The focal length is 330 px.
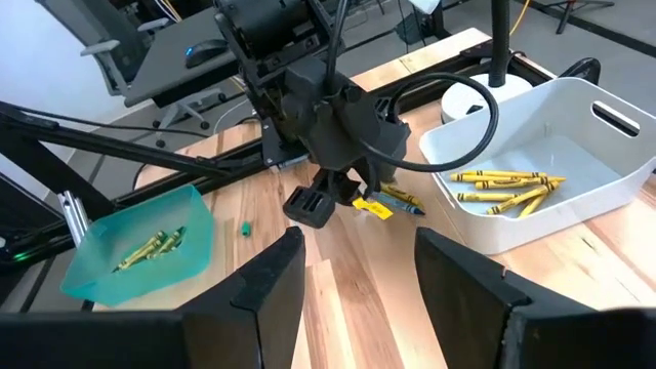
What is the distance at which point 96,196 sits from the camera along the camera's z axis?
0.55 meters

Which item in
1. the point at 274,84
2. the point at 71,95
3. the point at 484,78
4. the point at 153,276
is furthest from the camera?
the point at 71,95

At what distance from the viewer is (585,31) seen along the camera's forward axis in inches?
74.65

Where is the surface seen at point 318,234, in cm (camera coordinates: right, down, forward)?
(-2.1, 6.6, 43.9)

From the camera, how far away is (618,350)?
39mm

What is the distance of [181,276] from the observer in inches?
17.86

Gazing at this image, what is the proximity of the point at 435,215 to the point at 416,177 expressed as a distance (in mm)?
69

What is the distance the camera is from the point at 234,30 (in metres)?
0.26

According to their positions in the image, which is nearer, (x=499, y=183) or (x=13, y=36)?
(x=499, y=183)

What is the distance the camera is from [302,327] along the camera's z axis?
1.176 feet

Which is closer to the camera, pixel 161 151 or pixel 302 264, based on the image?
pixel 302 264

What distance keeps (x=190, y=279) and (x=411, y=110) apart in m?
0.43

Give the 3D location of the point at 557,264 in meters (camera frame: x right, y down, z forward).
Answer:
(0.215, 0.078, 0.318)

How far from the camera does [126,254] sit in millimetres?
526

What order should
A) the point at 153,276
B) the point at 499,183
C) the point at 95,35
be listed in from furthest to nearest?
the point at 95,35 → the point at 153,276 → the point at 499,183

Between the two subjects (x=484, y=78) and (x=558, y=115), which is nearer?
(x=558, y=115)

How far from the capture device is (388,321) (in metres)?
0.33

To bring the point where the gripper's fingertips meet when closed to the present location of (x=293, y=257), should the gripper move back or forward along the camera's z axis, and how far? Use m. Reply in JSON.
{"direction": "back", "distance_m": 0.029}

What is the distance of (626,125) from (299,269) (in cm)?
39.4

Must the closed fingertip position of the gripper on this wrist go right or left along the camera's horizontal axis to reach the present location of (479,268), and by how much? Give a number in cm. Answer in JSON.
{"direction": "right", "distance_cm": 2.2}

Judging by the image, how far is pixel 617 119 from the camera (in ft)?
1.10

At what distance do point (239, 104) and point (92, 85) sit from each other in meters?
1.32

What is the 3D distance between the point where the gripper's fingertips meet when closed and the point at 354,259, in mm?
296

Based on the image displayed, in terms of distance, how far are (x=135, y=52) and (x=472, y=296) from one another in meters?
3.00

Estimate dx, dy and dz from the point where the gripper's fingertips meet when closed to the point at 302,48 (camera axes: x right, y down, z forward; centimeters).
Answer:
(-3.6, -12.8, 15.9)

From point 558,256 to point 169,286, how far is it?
0.48m

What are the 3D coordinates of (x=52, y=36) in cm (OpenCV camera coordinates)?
(-217.0, -113.9, 253.3)
